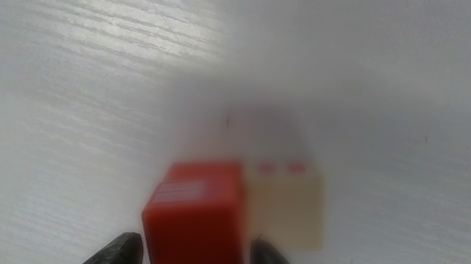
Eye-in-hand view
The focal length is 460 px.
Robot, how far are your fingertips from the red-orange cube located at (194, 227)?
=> 11 mm
